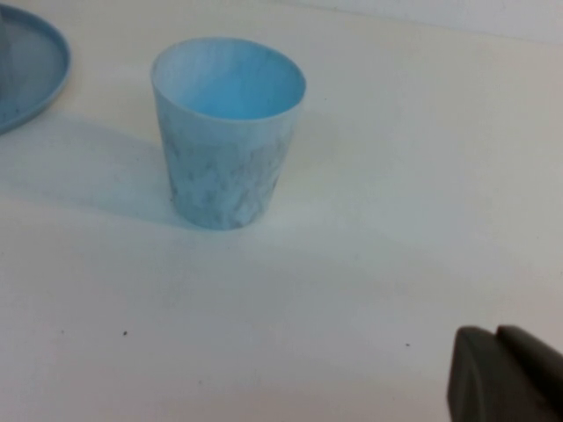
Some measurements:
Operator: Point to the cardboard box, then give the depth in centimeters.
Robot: not in frame
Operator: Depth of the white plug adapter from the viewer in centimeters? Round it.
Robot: not found
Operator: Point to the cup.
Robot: (225, 132)
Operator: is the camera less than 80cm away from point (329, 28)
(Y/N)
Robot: Y
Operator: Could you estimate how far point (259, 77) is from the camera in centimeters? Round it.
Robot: 31
